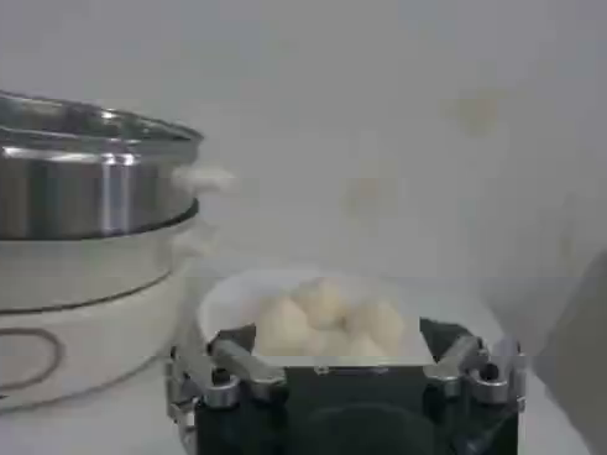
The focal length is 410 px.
Please report the distance between the lens and pixel (55,333). (in centimeters) Just the number.

30.7

Estimate the camera's range to pixel (97,168). (in centimeters) Just the number.

29.6

How much distance lies between pixel (97,168) and pixel (126,390), point to point (centimeters)? Just the number.

20.1

Does pixel (310,71) or pixel (317,304) sit farther from the camera?

pixel (310,71)

